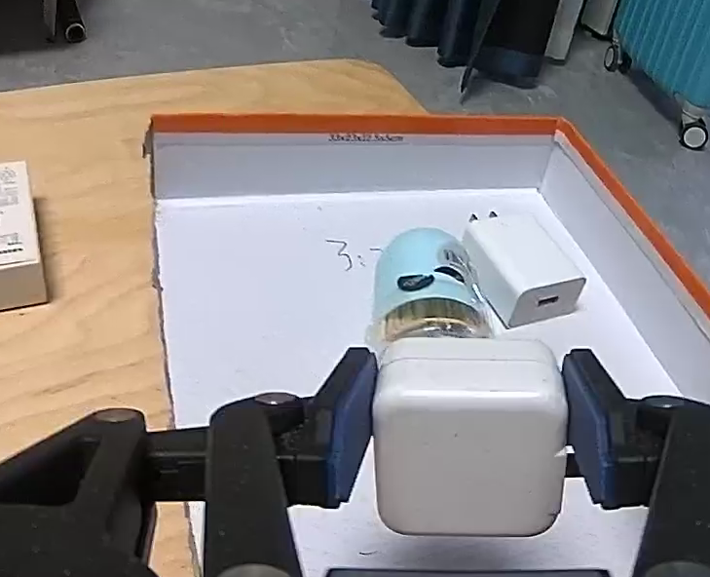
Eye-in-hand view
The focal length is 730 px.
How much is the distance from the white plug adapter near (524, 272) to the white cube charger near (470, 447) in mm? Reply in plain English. roughly 212 millimetres
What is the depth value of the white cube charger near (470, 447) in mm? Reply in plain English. Roughly 127 millimetres.
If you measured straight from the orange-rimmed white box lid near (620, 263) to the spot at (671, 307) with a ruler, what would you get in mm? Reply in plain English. They're about 44 millimetres apart.
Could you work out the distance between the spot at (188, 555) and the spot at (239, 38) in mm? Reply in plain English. They're about 1287 millimetres apart.
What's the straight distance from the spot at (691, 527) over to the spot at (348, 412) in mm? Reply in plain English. roughly 63 millimetres
